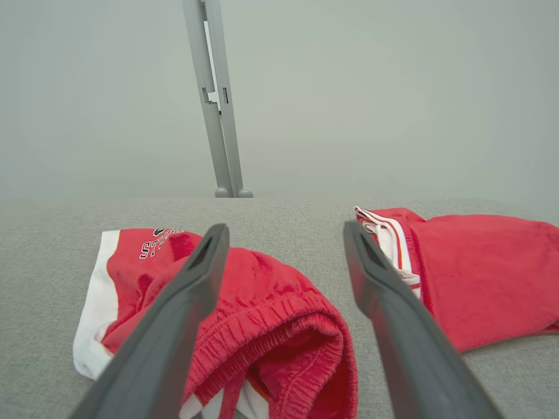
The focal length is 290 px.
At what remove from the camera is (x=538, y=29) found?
21.79 inches

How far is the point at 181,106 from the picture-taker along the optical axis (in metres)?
0.71

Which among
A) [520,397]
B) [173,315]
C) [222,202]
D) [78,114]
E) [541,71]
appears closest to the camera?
[173,315]

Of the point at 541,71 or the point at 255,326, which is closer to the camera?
the point at 255,326

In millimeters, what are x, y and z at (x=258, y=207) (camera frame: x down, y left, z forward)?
(-3, 32, 438)

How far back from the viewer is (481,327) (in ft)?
0.68

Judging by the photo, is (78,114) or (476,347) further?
(78,114)

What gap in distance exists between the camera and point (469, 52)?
58.6 centimetres

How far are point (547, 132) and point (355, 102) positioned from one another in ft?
1.48

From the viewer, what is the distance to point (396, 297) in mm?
75

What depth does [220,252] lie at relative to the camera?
97 millimetres

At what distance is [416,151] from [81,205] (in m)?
0.72

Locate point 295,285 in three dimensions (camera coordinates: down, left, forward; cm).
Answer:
(4.7, -1.0, 17.9)

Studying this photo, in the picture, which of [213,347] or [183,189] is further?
[183,189]

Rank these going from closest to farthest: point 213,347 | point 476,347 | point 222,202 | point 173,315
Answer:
point 173,315 < point 213,347 < point 476,347 < point 222,202

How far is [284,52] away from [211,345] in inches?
24.56

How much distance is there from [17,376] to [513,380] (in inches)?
14.52

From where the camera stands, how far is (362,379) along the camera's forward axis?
0.660 ft

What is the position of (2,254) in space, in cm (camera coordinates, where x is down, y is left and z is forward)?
(5.8, 35.6, 35.2)

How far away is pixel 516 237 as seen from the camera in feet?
0.92

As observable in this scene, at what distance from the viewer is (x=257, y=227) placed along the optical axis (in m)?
0.38

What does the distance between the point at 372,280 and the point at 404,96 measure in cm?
67.0

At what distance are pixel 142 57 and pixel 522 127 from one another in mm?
897
